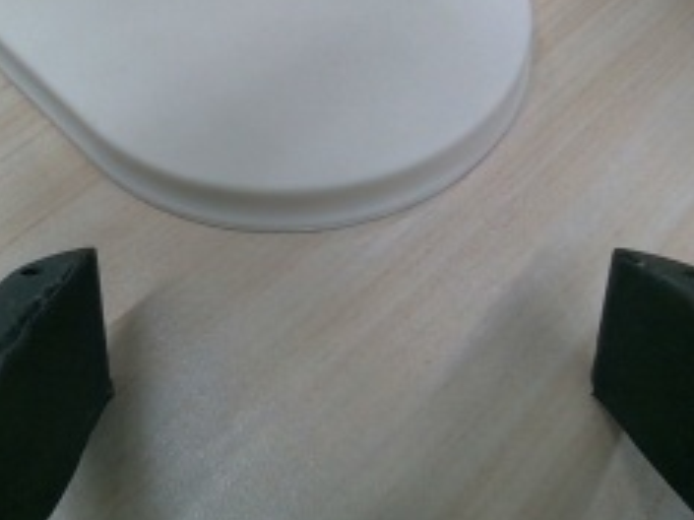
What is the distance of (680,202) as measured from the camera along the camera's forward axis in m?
0.13

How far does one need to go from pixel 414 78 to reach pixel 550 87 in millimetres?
33

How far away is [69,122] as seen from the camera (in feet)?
0.39

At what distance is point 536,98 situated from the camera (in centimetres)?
13.6

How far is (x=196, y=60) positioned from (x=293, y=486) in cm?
8.0

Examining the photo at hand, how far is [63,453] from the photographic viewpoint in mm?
75

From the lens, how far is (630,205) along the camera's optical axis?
0.13 metres

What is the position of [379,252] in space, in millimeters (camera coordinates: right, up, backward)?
(5, 1, -117)

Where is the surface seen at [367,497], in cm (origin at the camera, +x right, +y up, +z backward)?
(0.3, -3.6, -9.7)

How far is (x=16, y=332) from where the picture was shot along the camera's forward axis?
2.59 inches

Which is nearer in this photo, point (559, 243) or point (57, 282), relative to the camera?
point (57, 282)

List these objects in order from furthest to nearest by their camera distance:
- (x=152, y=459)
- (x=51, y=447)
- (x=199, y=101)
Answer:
(x=199, y=101) > (x=152, y=459) > (x=51, y=447)

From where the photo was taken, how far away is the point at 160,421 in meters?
0.10

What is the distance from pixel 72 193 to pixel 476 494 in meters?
0.09

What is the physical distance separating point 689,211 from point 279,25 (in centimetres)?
8.7

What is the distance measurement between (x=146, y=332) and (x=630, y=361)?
7.3 cm

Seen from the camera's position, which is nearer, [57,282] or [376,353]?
[57,282]

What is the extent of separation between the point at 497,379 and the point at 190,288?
5.4cm

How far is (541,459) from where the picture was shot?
10.2 cm

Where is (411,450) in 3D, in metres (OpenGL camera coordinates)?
(0.010, -0.029, -0.101)

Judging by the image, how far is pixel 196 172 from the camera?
113 mm

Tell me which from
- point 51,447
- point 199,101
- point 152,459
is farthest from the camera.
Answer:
point 199,101

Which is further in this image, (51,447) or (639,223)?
(639,223)
